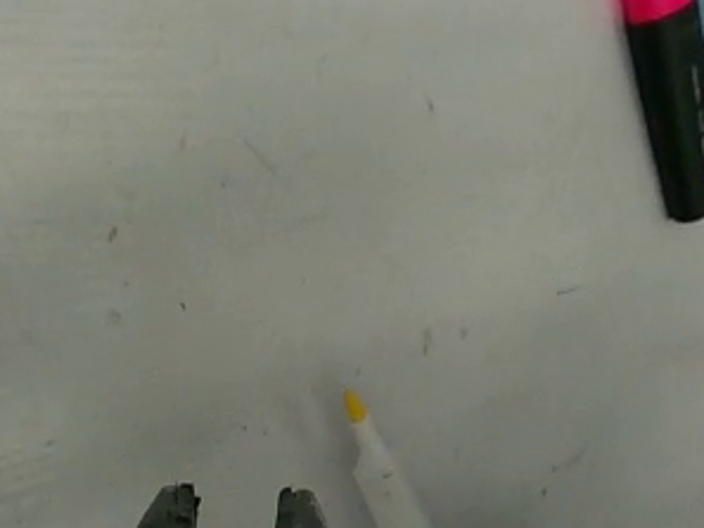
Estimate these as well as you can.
1. Judge whether pixel (280, 117) lies more than 60 cm away from the camera.
no
2. Along the viewing direction, how far away is pixel (475, 346)?
27.7 cm
3. depth of pixel (212, 306)
22.0 cm
4. What's the z-distance of pixel (686, 294) from the camera?
34.6 cm
